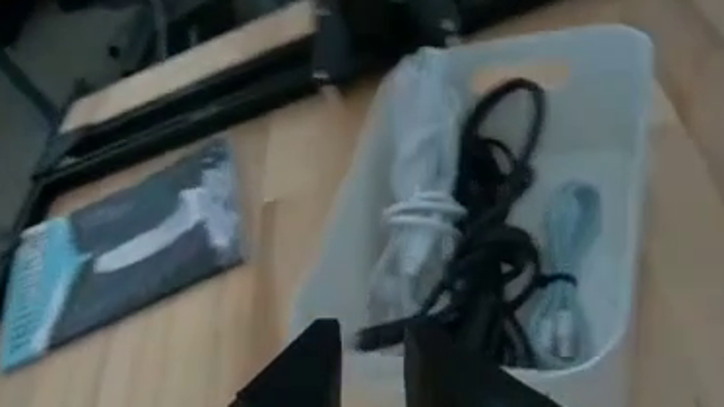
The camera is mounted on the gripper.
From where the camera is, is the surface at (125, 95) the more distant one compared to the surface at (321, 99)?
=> yep
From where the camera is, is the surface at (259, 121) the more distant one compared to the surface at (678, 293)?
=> yep
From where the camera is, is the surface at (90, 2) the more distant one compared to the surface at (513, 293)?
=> yep
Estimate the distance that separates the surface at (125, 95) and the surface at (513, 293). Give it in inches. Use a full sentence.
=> distance from the surface at (125, 95) to the surface at (513, 293) is roughly 22.6 inches
